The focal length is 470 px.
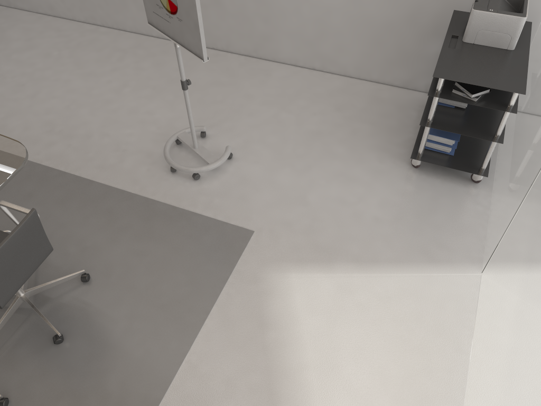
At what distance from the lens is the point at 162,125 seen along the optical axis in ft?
13.6

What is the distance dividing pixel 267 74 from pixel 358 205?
1864 mm

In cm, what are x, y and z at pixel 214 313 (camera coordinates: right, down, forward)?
(-34, 68, 289)

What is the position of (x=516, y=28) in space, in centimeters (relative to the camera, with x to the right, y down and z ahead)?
(165, -116, 313)

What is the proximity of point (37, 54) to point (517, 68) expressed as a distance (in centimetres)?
457

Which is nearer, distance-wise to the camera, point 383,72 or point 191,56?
point 383,72

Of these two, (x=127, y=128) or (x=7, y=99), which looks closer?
(x=127, y=128)

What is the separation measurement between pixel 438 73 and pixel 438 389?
1.94 metres

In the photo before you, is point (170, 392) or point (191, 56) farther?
point (191, 56)

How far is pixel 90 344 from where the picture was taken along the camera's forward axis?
9.07 ft

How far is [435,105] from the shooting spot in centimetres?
323

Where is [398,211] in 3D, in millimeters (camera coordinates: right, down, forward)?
(932, 63, 3407)

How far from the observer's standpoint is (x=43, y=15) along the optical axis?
5570 mm

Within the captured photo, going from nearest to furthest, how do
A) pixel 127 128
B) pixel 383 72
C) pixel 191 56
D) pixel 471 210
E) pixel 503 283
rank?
1. pixel 503 283
2. pixel 471 210
3. pixel 127 128
4. pixel 383 72
5. pixel 191 56

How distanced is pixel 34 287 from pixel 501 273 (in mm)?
2728

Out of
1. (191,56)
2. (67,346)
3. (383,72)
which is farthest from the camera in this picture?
(191,56)

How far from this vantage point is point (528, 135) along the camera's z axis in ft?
9.37

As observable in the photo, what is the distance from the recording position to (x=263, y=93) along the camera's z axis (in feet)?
14.5

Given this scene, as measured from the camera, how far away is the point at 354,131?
13.2ft

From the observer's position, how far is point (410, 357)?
2.68m

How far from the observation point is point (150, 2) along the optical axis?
305 centimetres

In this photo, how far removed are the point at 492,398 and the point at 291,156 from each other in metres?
2.32

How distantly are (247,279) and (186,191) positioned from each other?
933mm
